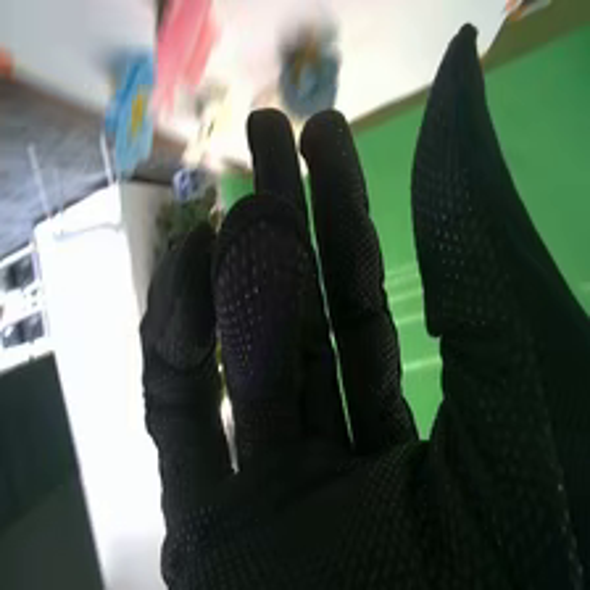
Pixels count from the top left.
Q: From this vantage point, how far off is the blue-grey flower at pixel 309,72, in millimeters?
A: 237 mm or so.
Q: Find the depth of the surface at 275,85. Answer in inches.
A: That's 10.3 in.
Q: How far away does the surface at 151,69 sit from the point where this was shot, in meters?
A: The camera is 0.191 m from the surface at 151,69.
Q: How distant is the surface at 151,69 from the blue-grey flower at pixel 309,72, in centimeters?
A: roughly 11.5 cm
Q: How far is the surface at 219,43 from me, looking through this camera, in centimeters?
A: 19.7 cm, roughly.
